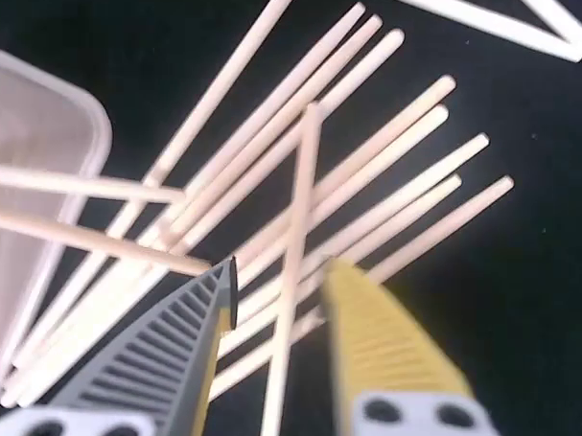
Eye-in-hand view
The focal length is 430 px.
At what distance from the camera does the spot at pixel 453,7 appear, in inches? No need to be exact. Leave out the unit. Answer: 6
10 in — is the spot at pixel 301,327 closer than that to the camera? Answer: yep
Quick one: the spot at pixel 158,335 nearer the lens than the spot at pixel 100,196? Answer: yep
